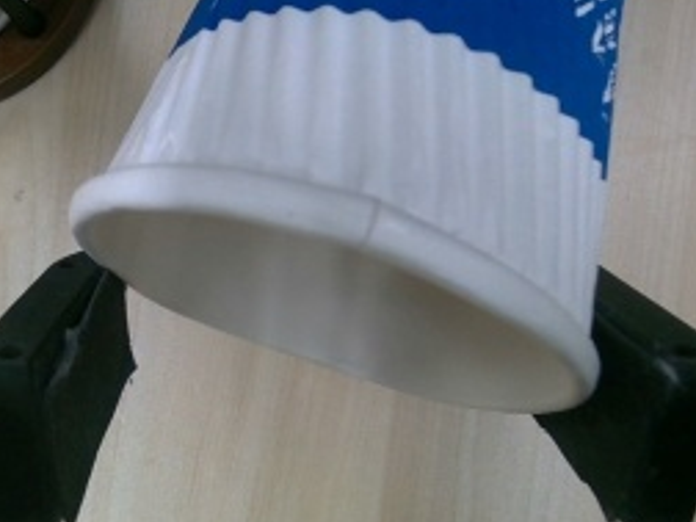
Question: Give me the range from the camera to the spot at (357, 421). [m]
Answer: 0.187 meters.

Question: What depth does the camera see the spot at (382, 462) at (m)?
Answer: 0.188 meters.

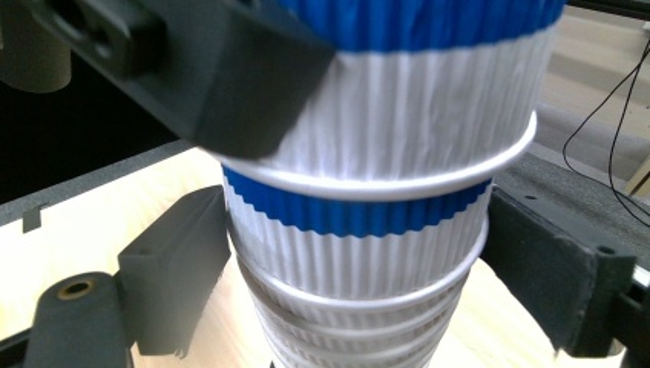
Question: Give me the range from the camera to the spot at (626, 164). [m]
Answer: 1.314 meters.

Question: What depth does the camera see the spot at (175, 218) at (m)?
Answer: 0.075 meters.

